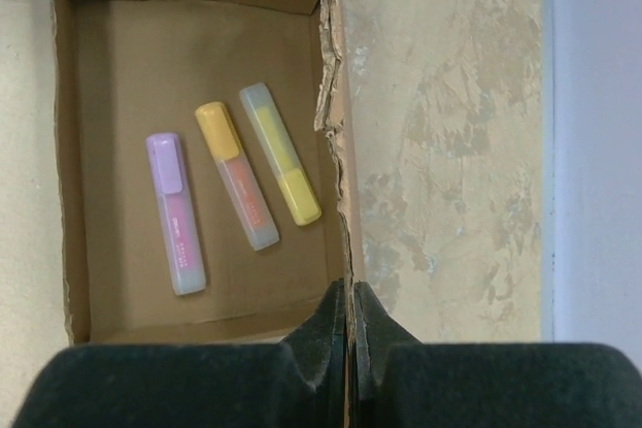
Turning the photo 90 degrees so its left edge becomes the bottom, would the purple highlighter at (164, 146) be above or below the gripper?
below
Going to the yellow highlighter at (259, 104) and then back again, does the gripper move leftward first, in the camera's view?
yes
